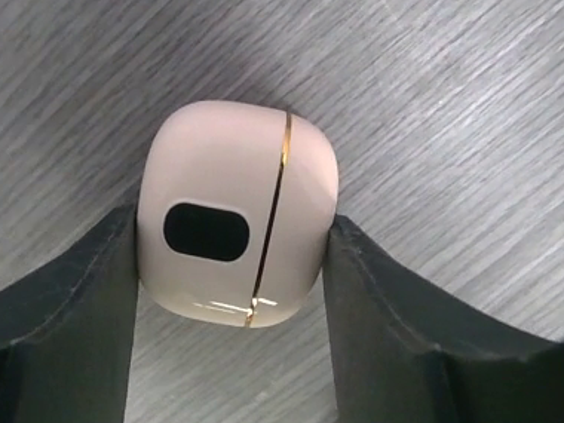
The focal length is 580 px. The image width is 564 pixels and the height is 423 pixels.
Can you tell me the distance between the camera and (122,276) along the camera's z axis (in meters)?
0.114

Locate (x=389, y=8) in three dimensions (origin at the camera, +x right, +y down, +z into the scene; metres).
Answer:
(0.025, -0.048, 0.135)

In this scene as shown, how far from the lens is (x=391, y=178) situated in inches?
5.91

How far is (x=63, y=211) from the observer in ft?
0.484

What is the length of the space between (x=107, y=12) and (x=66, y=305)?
0.076 meters

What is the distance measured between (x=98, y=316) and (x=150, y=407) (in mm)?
85

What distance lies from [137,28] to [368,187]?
0.229 ft

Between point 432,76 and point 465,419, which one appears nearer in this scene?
point 465,419

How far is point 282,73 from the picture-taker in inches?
5.46

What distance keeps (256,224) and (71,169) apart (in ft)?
0.172

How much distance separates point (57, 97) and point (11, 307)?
0.070 meters

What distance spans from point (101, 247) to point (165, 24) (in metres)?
0.055

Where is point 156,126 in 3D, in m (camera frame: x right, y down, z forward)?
(-0.031, -0.021, 0.141)

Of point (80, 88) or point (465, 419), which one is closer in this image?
point (465, 419)

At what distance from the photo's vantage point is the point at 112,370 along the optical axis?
4.17 inches

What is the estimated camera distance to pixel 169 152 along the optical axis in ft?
0.407

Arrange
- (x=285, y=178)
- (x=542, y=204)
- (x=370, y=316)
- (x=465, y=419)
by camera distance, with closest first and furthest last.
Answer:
(x=465, y=419)
(x=370, y=316)
(x=285, y=178)
(x=542, y=204)

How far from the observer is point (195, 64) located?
136 millimetres

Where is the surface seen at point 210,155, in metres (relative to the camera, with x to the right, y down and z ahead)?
(-0.015, -0.012, 0.123)

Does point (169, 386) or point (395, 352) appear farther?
point (169, 386)

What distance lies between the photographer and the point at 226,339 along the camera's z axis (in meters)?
0.164

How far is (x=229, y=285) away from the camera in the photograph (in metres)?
0.131

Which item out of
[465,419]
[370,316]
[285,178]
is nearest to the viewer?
[465,419]
